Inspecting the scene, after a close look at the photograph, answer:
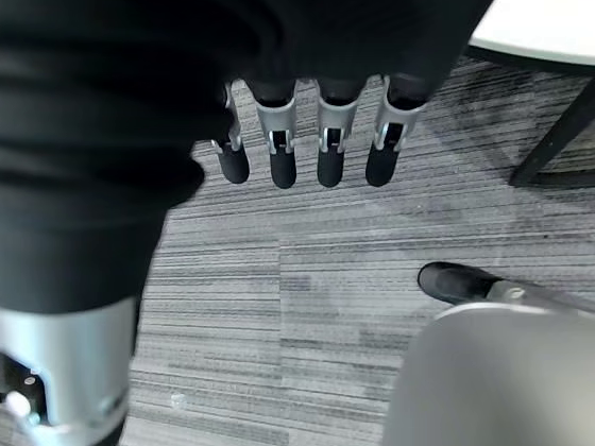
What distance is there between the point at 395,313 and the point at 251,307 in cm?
25.8

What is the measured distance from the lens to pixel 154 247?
7.1 cm

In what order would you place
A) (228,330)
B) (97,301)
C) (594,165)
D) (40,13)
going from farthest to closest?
(228,330)
(594,165)
(97,301)
(40,13)

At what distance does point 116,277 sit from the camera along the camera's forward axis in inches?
2.53

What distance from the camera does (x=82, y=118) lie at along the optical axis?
47 millimetres

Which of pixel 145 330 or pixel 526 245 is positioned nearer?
pixel 526 245

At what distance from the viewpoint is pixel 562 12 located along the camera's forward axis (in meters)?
0.192

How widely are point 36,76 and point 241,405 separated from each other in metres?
0.678

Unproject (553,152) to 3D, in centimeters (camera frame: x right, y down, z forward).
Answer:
(24.1, -6.6, 32.7)

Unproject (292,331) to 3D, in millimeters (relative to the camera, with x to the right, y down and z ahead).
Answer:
(-9, 195, 590)

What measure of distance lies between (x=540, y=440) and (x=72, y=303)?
201mm

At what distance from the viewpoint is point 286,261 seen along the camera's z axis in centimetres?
60.0

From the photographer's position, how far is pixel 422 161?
1.760 ft

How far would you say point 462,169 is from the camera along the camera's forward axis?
1.699 feet

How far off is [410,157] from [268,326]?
0.380 m

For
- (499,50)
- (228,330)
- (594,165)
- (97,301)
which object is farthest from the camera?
(228,330)

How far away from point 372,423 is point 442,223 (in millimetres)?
342

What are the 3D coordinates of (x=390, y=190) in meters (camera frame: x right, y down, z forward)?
(0.150, -0.052, 0.548)

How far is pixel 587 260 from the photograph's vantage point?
46.2cm

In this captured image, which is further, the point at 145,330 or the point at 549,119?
the point at 145,330

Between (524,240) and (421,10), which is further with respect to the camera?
(524,240)

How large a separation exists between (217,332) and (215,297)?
0.222ft

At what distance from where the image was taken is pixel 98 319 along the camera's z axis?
0.212 ft
